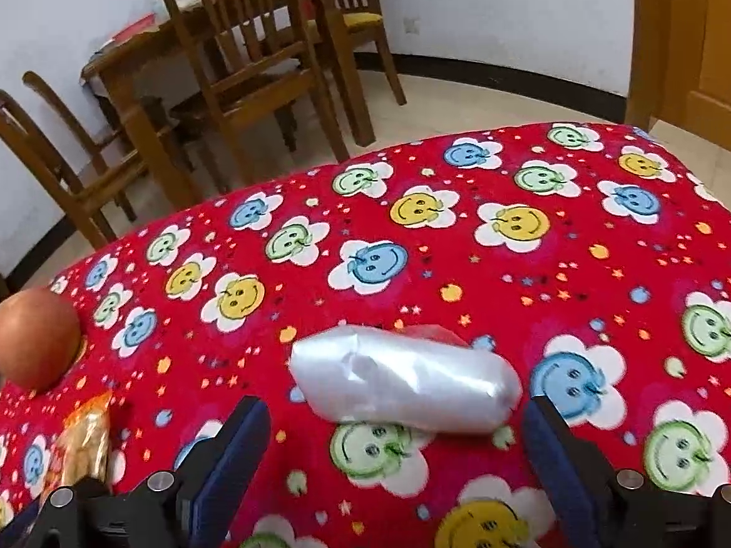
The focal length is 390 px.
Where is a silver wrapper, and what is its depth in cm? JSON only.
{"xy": [353, 373], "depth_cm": 11.7}
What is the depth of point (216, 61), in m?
0.828
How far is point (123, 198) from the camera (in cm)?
138.4
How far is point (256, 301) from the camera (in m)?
0.182
